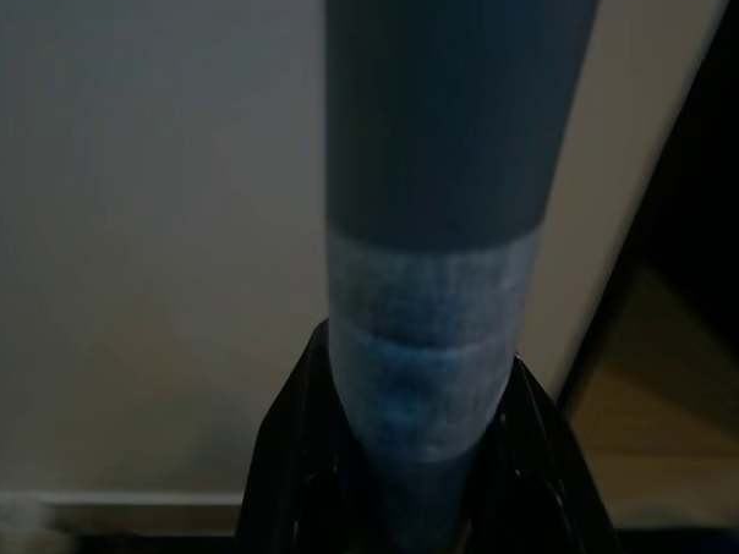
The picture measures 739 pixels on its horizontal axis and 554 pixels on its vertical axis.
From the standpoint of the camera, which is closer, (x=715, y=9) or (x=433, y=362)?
(x=433, y=362)

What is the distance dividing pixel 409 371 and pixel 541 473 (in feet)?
0.071

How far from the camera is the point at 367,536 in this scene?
7.4cm

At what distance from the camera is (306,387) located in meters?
0.069

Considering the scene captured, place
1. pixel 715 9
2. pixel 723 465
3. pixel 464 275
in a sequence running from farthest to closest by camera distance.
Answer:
pixel 723 465 → pixel 715 9 → pixel 464 275

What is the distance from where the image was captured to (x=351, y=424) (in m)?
0.066

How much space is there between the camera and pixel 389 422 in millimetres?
62

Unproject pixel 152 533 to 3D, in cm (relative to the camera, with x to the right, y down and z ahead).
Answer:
(-34.8, 41.2, 79.5)

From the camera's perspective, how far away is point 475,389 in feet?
0.199

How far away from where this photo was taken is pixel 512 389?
71 millimetres

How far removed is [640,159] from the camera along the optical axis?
1.468 feet

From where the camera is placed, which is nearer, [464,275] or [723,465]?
[464,275]

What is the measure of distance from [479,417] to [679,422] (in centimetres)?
92.3

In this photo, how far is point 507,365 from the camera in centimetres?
6.4

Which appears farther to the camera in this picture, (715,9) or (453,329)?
(715,9)

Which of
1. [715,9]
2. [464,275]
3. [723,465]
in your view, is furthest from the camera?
[723,465]

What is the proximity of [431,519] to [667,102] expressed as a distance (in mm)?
459

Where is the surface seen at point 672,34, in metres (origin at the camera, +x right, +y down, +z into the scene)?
(0.236, -0.189, 0.381)

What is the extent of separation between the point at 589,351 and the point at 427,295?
644 millimetres

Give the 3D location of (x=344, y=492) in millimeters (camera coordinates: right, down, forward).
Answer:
(-3, 28, 64)

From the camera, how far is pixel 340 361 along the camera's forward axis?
64mm

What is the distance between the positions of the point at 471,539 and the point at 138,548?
89.2 centimetres
